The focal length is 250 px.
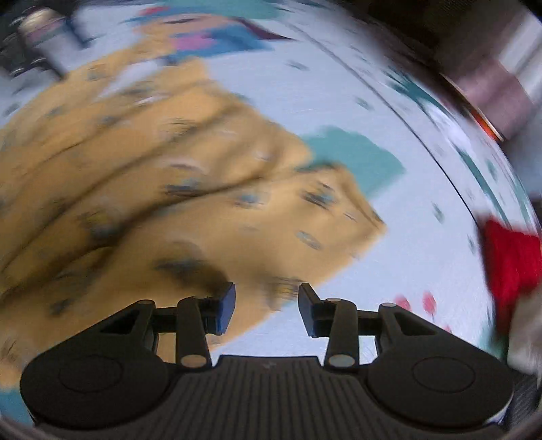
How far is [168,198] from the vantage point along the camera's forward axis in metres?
0.179

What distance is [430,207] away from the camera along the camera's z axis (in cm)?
27.5

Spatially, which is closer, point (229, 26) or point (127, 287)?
point (127, 287)

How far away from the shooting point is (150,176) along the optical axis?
0.184 m

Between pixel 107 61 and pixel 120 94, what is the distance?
3.60 inches

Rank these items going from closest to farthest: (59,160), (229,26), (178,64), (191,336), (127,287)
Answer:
(191,336)
(127,287)
(59,160)
(178,64)
(229,26)

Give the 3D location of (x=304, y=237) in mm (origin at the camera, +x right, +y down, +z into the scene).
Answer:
(30, 6, 202)

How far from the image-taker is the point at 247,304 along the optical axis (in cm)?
17.0

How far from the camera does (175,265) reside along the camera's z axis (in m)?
0.158

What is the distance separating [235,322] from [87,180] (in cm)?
16.3

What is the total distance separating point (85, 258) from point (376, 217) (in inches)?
10.01

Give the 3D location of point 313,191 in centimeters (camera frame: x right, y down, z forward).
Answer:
(4.1, -3.4, 21.9)

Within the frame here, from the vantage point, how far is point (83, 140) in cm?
17.9

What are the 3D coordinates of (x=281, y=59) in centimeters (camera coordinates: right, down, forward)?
(2.2, -25.5, 31.4)

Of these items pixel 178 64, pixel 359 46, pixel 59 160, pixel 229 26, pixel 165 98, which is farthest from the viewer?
pixel 359 46

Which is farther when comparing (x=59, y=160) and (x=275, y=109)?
(x=275, y=109)

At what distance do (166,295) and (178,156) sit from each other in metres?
0.116

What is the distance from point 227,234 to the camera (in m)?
0.180

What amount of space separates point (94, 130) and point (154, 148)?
0.237 ft

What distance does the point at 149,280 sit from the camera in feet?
0.487

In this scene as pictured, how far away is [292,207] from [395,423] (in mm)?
182

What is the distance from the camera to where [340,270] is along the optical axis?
20.3cm

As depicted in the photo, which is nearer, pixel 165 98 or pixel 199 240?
pixel 199 240
